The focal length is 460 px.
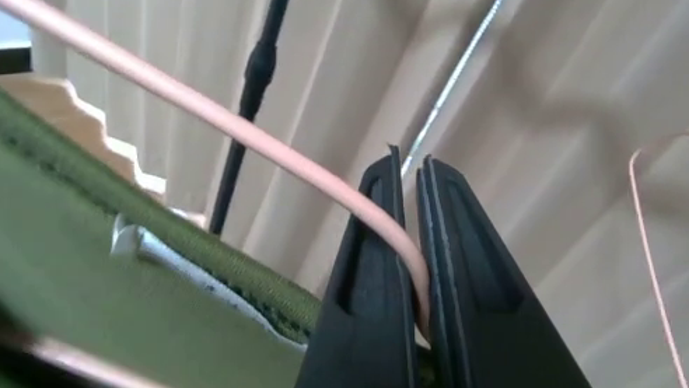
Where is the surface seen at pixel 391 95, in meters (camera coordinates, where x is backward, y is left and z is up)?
(-0.642, -0.068, 0.139)

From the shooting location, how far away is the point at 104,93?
1145 millimetres

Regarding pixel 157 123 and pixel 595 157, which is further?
pixel 157 123

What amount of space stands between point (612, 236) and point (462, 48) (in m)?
0.304

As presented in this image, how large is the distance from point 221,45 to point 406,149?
0.403 metres

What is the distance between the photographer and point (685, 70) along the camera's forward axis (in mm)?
432

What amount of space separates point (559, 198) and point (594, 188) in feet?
0.150

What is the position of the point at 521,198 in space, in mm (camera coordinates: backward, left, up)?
(-606, -244, -6)

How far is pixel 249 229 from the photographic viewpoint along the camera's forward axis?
3.456 ft

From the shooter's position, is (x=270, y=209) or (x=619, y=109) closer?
(x=619, y=109)

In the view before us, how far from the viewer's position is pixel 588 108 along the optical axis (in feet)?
1.642

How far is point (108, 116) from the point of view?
119.2cm

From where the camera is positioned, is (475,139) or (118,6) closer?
(475,139)

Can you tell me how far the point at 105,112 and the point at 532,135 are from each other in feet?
3.466

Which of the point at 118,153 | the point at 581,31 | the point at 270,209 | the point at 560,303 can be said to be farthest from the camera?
the point at 118,153

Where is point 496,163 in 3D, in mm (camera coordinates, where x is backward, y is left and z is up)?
(-606, -208, 42)

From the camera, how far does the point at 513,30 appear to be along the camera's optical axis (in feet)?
1.668

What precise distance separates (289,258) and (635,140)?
65.3cm

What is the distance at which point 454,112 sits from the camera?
60.5cm

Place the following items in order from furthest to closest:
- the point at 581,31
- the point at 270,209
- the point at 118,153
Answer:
the point at 118,153, the point at 270,209, the point at 581,31

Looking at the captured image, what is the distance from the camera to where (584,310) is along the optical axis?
24.58 inches

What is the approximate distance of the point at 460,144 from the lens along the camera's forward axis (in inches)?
24.60

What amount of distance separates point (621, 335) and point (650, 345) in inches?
1.45
